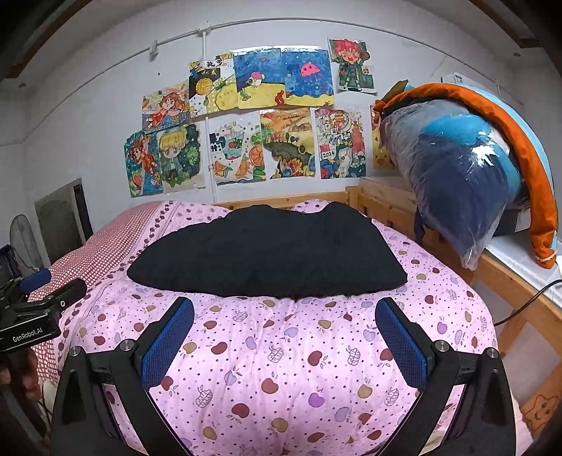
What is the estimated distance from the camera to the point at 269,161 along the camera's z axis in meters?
1.03

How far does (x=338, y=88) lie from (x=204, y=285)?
3.613 ft

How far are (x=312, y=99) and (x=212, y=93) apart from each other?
1.655ft

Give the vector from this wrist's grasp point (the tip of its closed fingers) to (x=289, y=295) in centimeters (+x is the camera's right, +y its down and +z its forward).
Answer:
(1.0, 6.1, 22.4)

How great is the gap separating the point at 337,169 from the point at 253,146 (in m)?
0.44

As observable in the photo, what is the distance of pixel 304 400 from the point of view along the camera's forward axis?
18.7cm

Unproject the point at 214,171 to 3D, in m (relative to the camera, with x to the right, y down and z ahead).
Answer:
(-0.349, -0.338, 1.032)

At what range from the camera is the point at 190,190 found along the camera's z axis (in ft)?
3.47

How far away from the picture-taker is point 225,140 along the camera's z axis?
3.218 ft

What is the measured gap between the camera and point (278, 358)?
229 millimetres

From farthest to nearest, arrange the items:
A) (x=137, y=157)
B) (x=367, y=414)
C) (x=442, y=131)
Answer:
(x=137, y=157) → (x=442, y=131) → (x=367, y=414)

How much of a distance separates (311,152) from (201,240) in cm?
81.6

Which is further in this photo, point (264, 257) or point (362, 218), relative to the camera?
point (362, 218)

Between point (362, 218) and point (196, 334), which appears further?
point (362, 218)

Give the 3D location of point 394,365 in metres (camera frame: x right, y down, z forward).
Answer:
(0.137, 0.158, 0.206)

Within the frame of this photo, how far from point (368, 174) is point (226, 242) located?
0.96 meters

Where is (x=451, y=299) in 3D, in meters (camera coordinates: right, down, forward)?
(0.264, 0.098, 0.253)

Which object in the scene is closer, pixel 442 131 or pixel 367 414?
pixel 367 414

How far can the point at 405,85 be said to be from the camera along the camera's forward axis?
1.876 feet

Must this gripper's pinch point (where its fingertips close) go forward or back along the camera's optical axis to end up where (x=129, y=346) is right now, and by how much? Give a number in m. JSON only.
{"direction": "back", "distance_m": 0.068}

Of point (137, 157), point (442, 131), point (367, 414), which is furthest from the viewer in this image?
point (137, 157)

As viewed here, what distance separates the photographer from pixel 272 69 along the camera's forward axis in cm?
85.7

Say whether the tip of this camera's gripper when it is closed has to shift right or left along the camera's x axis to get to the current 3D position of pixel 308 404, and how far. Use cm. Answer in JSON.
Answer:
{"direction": "right", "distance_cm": 2.7}

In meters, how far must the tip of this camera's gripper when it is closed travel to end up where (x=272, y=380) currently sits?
0.15

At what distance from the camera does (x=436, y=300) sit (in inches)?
10.21

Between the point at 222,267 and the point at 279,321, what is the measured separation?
0.13m

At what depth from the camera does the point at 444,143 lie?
33.1cm
